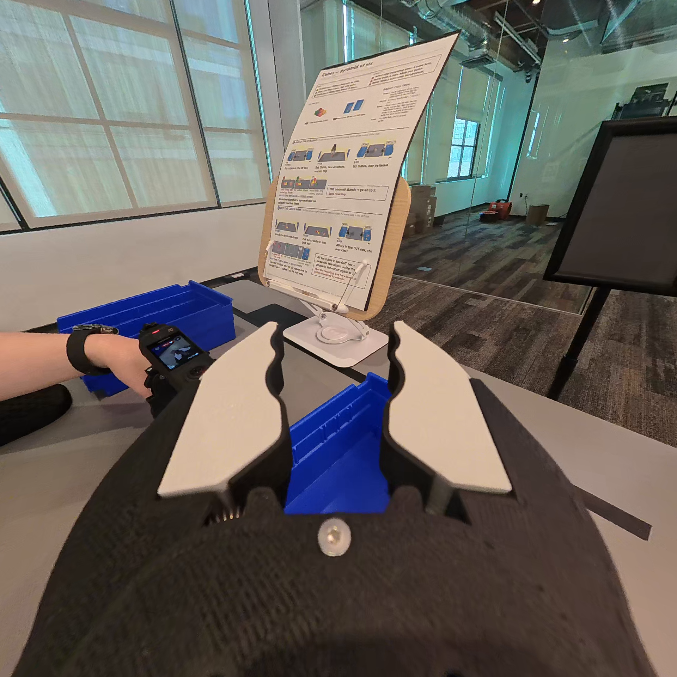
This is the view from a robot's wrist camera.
Input: For this image, is the camera closer to the point at (131, 600) or not, when compared with the point at (365, 473)? Answer yes or no.
Output: Yes
Input: Camera-to-point at (116, 110) range?
Output: Roughly 226.9 centimeters.
Input: Tell me how far into the scene the point at (104, 149) sits, measured from the camera.
Output: Roughly 228.8 centimeters.
Input: Order the point at (614, 125) and the point at (609, 319) by distance to the camera: which is closest?
Output: The point at (614, 125) is in front.
